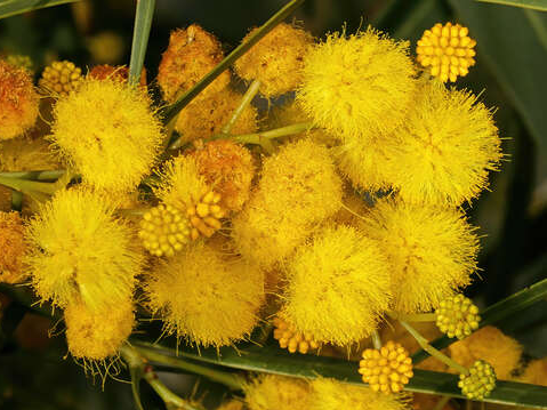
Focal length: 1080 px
**Question:** Estimate the distance between the camera and the flower cluster stem located at (433, 348). Reply in plain English.
**Answer:** The distance from the camera to the flower cluster stem located at (433, 348) is 92 millimeters.

**Question:** Give the 3D distance separating the orange fuzzy flower head located at (1, 101) and the small round bud located at (447, 51). Reply in plain English.
**Answer:** A string stretched from the orange fuzzy flower head located at (1, 101) to the small round bud located at (447, 51) would measure 36 millimeters.

**Question:** Estimate how far from the lens the small round bud located at (447, 51) is. Reply in plain English.
**Answer:** The z-distance from the camera to the small round bud located at (447, 51) is 88 millimeters.

**Question:** Less than 40 millimeters between the lens and the green stem located at (193, 368)? True or false?
**Answer:** false

**Question:** What's the z-distance of the spot at pixel (455, 304) from the camera? Reply in plain English.
**Answer:** Looking through the camera, the spot at pixel (455, 304) is about 91 millimeters away.

**Question:** From where this photo was taken, how far away is the orange fuzzy flower head located at (1, 101)? Reply in plain English.
**Answer:** Along the camera's viewing axis, the orange fuzzy flower head located at (1, 101) is 86 millimeters out.

